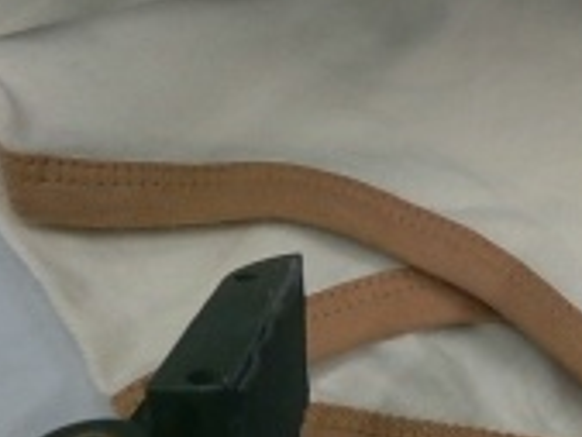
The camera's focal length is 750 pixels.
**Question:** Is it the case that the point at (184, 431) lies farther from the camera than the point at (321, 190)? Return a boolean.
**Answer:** false

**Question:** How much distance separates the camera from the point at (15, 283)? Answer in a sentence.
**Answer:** The distance between the lens and the point at (15, 283) is 14.0 cm.

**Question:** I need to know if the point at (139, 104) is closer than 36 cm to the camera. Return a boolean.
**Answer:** true

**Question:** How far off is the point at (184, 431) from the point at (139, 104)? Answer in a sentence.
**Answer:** As the crow flies, the point at (139, 104) to the point at (184, 431) is 10.7 cm.

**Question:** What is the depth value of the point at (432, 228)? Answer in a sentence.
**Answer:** The depth of the point at (432, 228) is 14.0 cm.

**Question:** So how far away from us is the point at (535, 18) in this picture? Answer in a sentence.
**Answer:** In this image, the depth of the point at (535, 18) is roughly 18.3 cm.

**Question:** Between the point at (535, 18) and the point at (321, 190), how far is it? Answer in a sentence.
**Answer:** The estimated distance from the point at (535, 18) to the point at (321, 190) is 8.1 cm.

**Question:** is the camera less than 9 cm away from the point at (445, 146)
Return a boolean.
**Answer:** false

